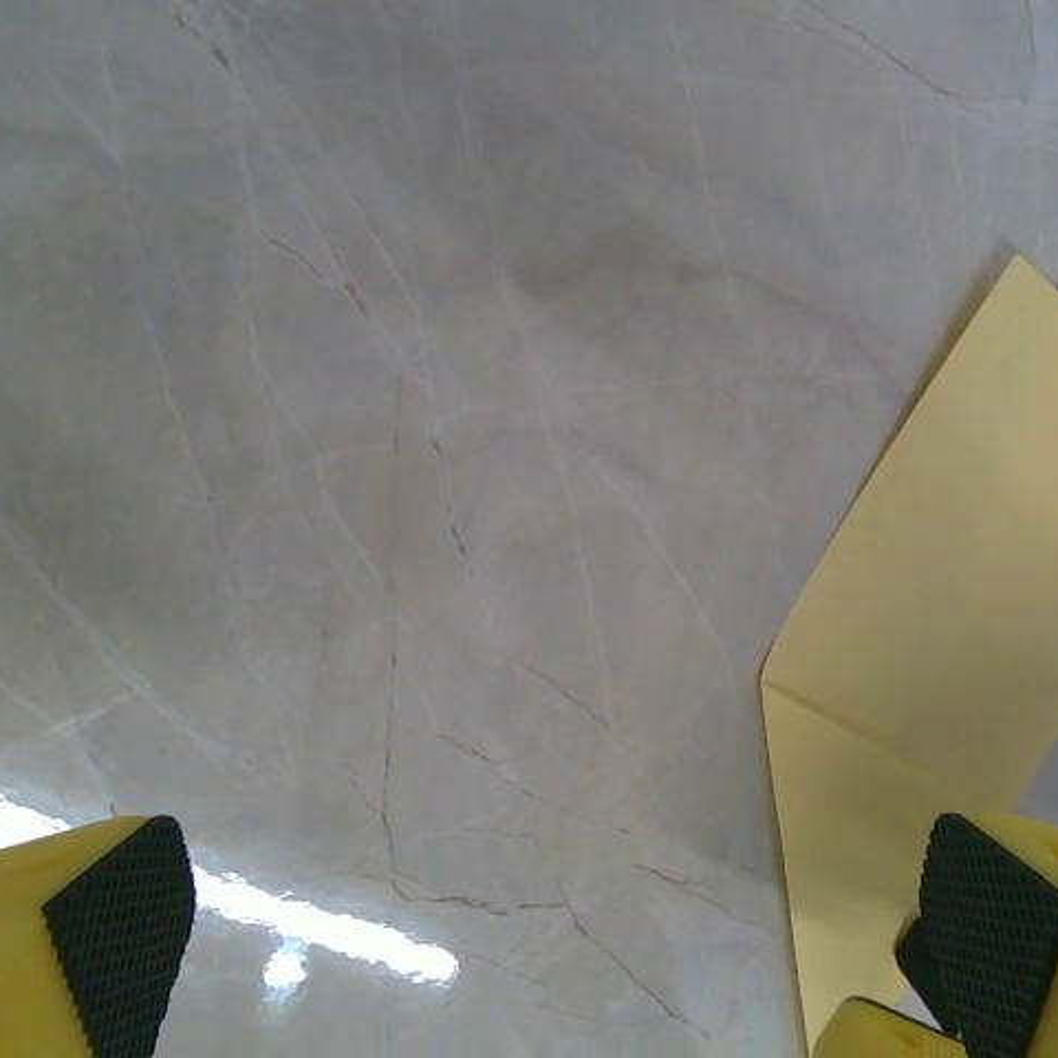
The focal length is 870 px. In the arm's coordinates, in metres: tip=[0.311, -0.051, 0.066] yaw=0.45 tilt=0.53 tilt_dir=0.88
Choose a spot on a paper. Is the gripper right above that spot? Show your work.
Paper: pixel (1041, 483)
Where the gripper would land: (400, 690)
Error right in the image ~ 0.150 m
Error up in the image ~ 0.019 m
Image right, in the arm's axes = (cos(yaw), sin(yaw)) = (cos(0.45), sin(0.45)) = (0.900, 0.435)
Image up, in the arm's axes = (-sin(yaw), cos(yaw)) = (-0.435, 0.900)
Move = error right * image right + error up * image up = 0.150 * (0.900, 0.435) + 0.019 * (-0.435, 0.900) = (0.127, 0.082) m
Goal = tip + move = (0.311, -0.051) + (0.127, 0.082) = (0.438, 0.031) m
Length of the move = sqrt(0.127**2 + 0.082**2) = 0.151 m
Lined up (within 0.02 m)? 0.151 >= 0.02, so no
